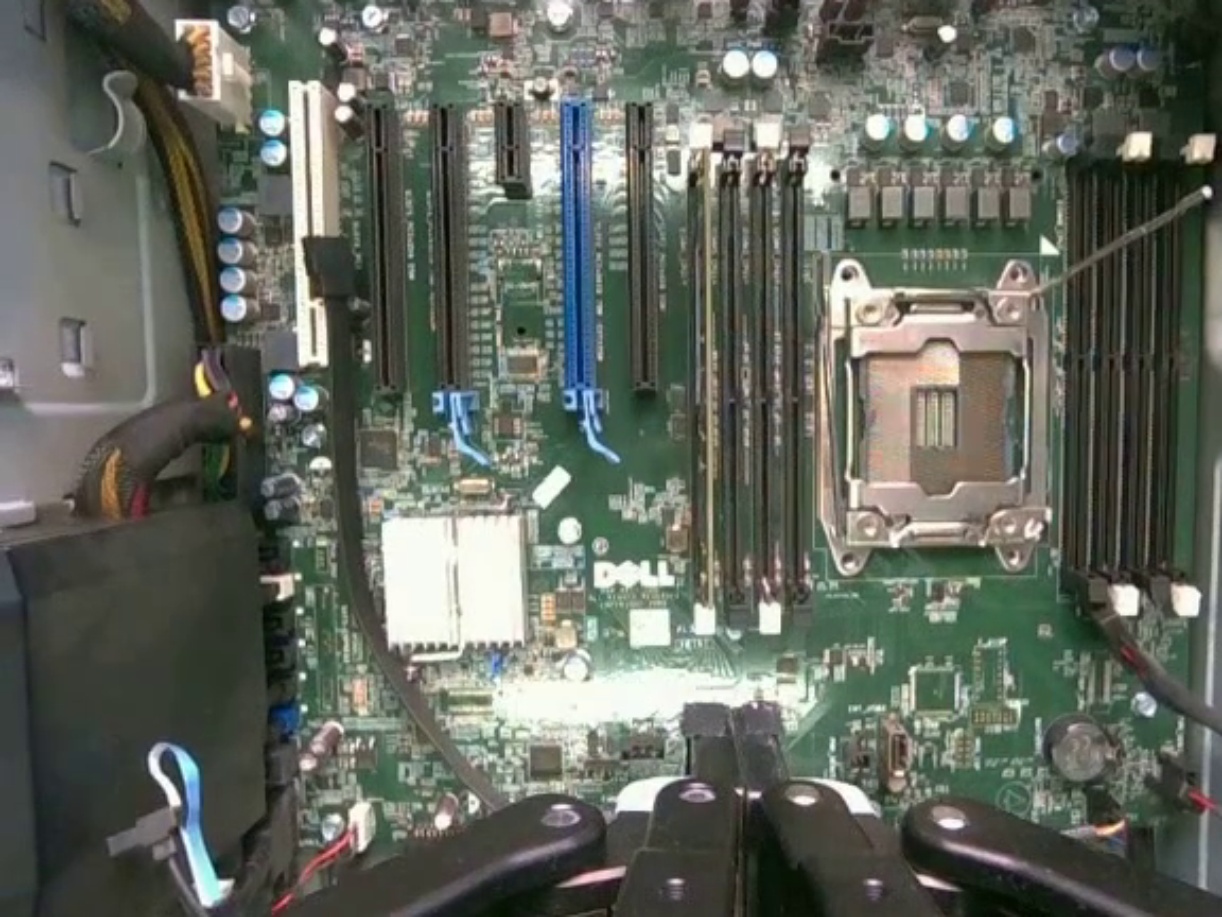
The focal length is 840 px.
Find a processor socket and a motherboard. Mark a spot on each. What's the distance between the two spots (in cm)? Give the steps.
Processor socket: at (936, 376), depth ≈ 27.3 cm
Motherboard: at (743, 419), depth ≈ 27.3 cm
Offset across the image ≈ 6.5 cm
Depth offset = 27.3 − 27.3 = 0.0 cm
Distance = √(offset across the image² + depth offset²) = √(6.5² + 0.0²) = 6.5 cm
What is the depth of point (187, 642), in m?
0.212
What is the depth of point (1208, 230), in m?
0.277
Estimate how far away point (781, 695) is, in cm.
28.2
